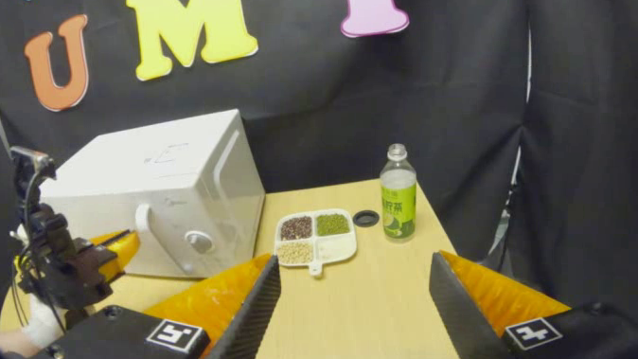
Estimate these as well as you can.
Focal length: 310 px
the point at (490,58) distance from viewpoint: 64.6 cm
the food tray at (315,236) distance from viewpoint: 59.1 cm
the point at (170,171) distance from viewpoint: 41.0 cm
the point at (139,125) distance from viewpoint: 73.6 cm
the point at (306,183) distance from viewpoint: 87.3 cm
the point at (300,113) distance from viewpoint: 75.7 cm
